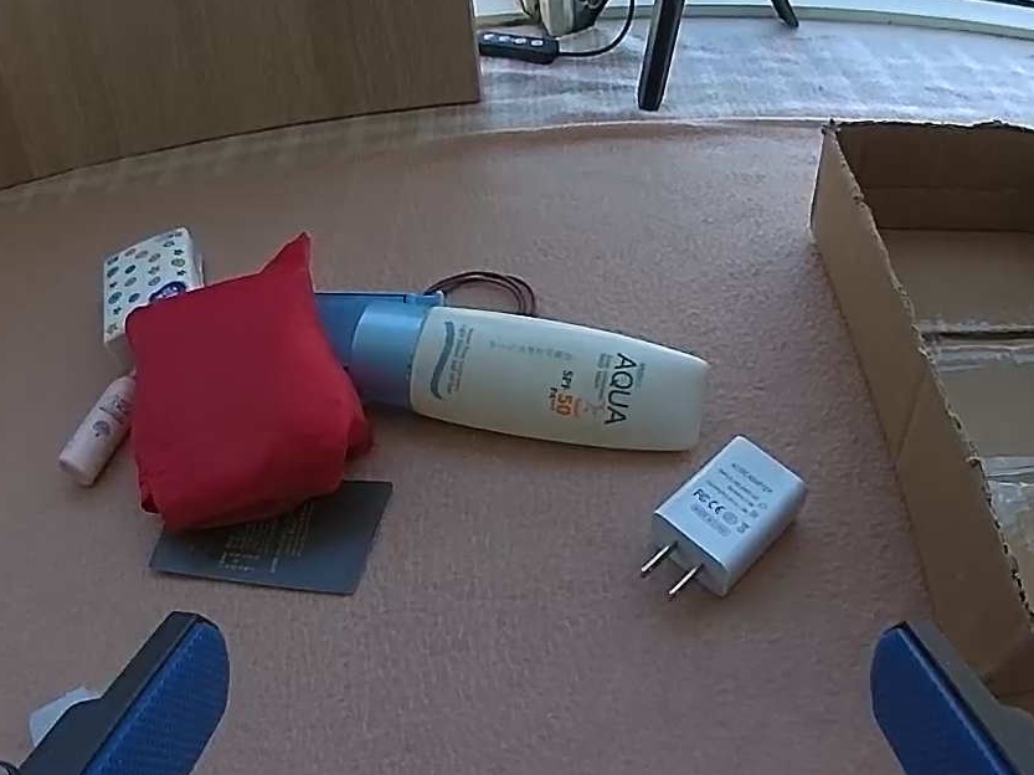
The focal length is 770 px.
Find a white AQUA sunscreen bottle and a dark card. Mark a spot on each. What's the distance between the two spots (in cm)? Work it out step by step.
White AQUA sunscreen bottle: at (490, 370), depth: about 30.0 cm
Dark card: at (310, 549), depth: about 28.6 cm
Offset across the image: about 9.9 cm
Depth offset = 30.0 - 28.6 = 1.4 cm
Distance = sqrt(offset across the image^2 + depth offset^2) = sqrt(9.9^2 + 1.4^2) = 10.0 cm
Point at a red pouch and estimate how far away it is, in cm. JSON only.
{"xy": [248, 420], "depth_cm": 28.1}
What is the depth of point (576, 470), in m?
0.300
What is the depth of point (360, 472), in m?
0.307
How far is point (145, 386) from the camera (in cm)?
30.2
